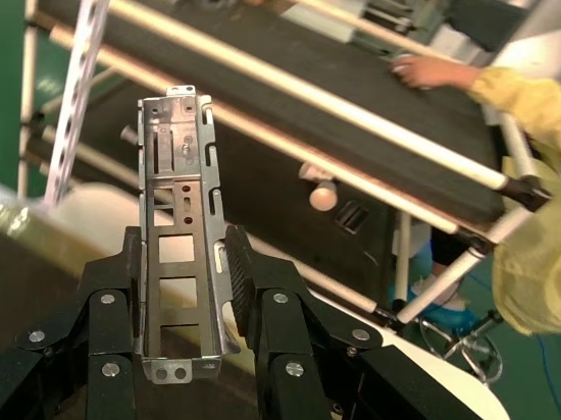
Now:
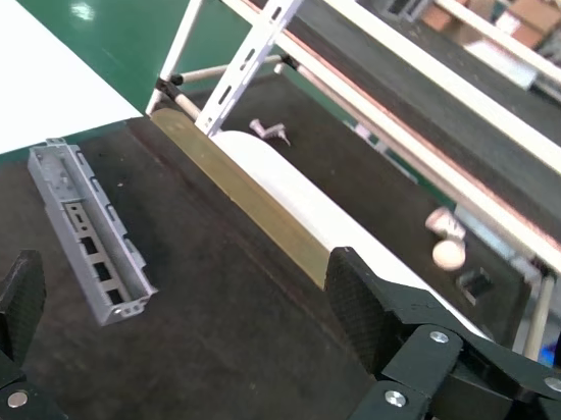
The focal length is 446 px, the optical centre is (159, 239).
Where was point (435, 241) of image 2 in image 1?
[310, 188]
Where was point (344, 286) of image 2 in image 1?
on the gripper
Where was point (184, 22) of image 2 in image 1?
[24, 64]
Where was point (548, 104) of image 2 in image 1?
[362, 48]
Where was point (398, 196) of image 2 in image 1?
[270, 157]
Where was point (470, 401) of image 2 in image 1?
on the gripper
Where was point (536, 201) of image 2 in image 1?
[356, 152]
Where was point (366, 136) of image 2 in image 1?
hidden
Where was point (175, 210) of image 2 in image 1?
[29, 302]
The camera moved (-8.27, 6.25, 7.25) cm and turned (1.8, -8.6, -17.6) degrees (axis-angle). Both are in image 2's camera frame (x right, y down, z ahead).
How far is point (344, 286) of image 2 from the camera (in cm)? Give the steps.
In image 1: it moves with the camera, so can't triangulate
Estimated depth ≈ 14.5 cm
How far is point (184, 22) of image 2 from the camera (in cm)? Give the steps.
In image 1: (24, 64)
Lens distortion: small
With the camera's turn undone = (24, 64) rotated by (-1.8, 8.6, 17.6) degrees = (149, 62)
Disparity in y = 62 − 22 = 40 px
Pixels from centre = 62 − 239 = -177 px
Depth = (focal length × move down − pixels from centre × move ahead) ÷ disparity = (446 × 6.25 − (-177) × 7.25) ÷ 40 = (2787.5 − (-1283.25)) ÷ 40 = 4070.75 ÷ 40 = 101.8 cm
